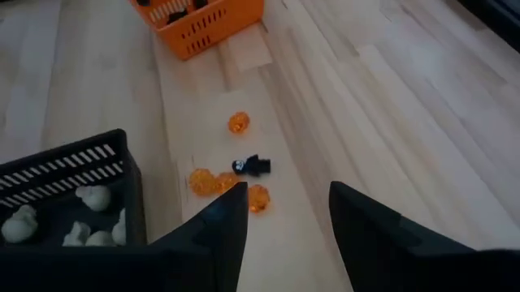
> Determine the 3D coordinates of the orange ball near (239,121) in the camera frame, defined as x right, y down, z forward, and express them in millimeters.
[-23, -26, 261]
